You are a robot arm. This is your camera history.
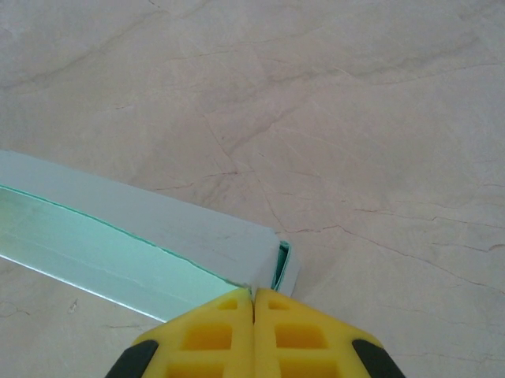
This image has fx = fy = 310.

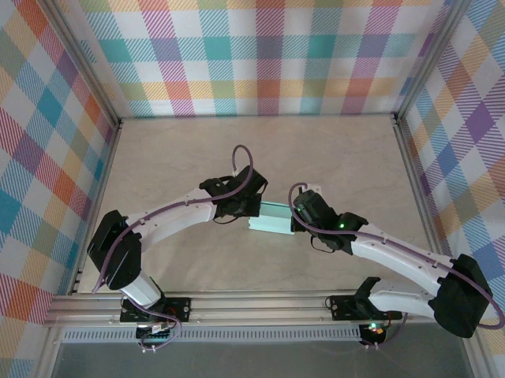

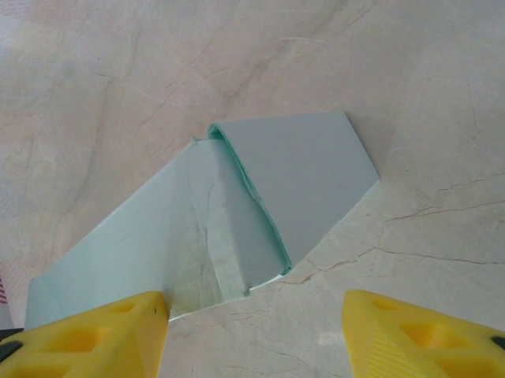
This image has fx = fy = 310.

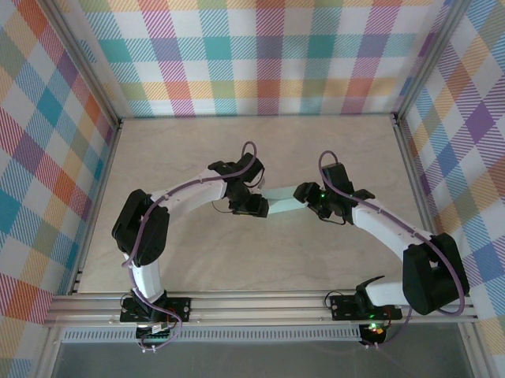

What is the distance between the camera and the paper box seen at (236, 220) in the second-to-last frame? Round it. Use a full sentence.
The distance from the camera to the paper box seen at (236, 220) in the second-to-last frame is 8 cm.
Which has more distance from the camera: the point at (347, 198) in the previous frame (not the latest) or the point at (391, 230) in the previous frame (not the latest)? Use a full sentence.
Of the point at (391, 230) in the previous frame (not the latest) and the point at (347, 198) in the previous frame (not the latest), the one farther from the camera is the point at (391, 230) in the previous frame (not the latest).
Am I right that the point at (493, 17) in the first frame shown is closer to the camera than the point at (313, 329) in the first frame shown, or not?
No
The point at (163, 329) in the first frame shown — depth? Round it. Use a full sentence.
The depth of the point at (163, 329) in the first frame shown is 7 cm.
